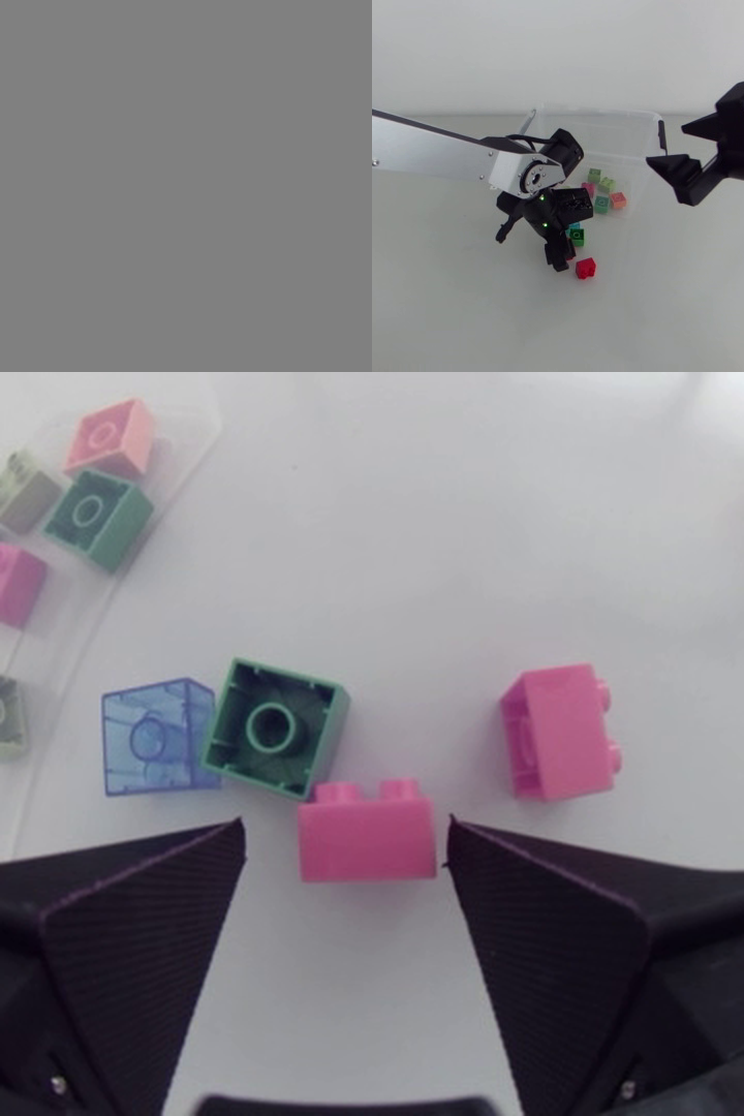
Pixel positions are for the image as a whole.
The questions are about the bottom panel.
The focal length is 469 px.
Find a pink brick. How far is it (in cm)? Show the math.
Pixel: (375, 815)
Edges: (297, 833), (434, 829)
Size in the image = √((434 − 297)² + (833 − 829)²) = 137 px
Actual size ≈ 3.1 cm
Depth = focal length × actual size / size in the image = 469 × 3.1 / 137 = 10.6 cm
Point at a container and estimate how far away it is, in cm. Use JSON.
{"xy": [91, 637], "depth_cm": 16.0}
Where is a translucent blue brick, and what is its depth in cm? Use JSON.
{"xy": [159, 738], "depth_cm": 12.6}
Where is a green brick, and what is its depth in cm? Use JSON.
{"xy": [276, 730], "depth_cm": 12.9}
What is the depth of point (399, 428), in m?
0.16
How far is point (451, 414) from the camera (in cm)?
15.5
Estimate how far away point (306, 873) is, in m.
0.10
